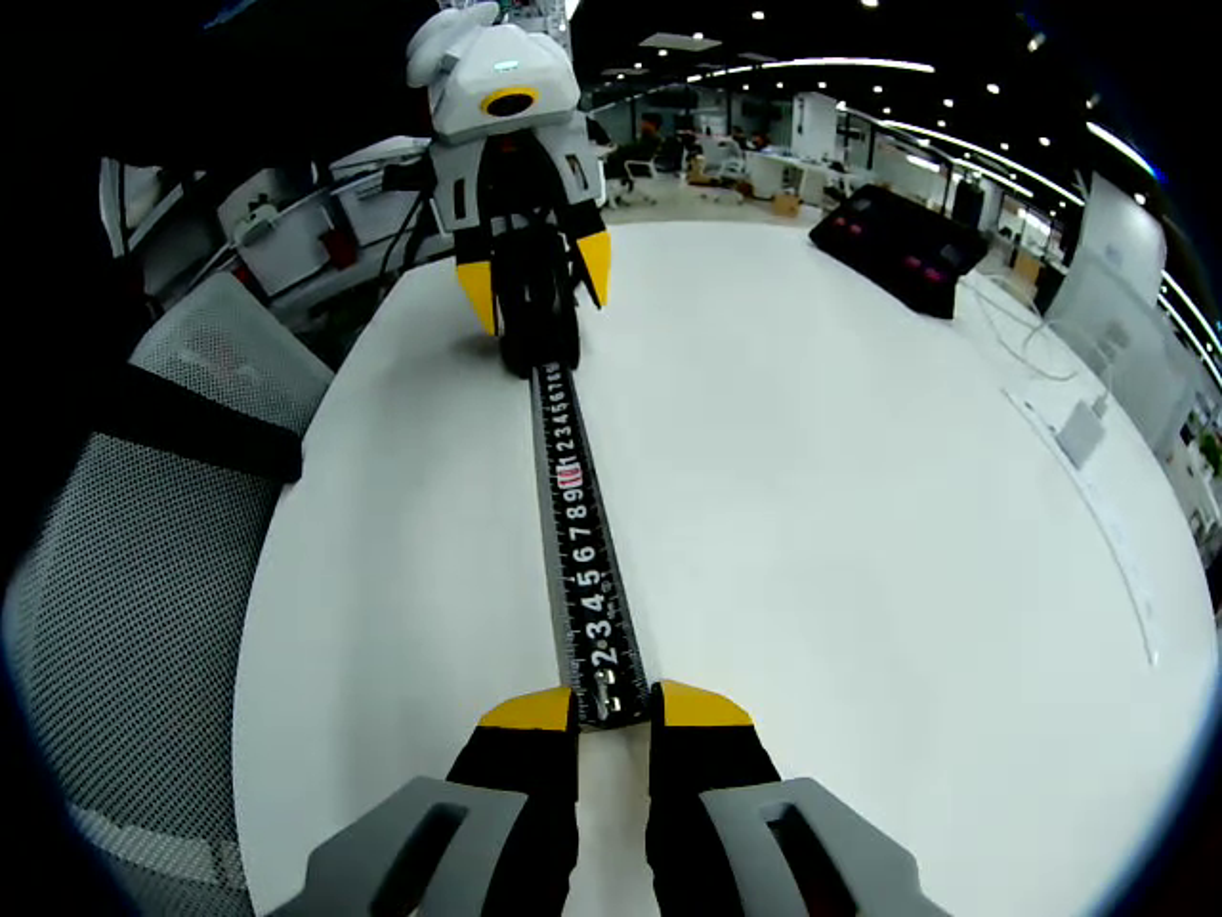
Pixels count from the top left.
For a two-finger grasp, how wide is the black tape measure, in mm? A rough figure will do. Just the number. Answer: 27
Estimate how far from the lens the black tape measure is. Report lengths in mm. A rough figure will do. Just the number. Answer: 127
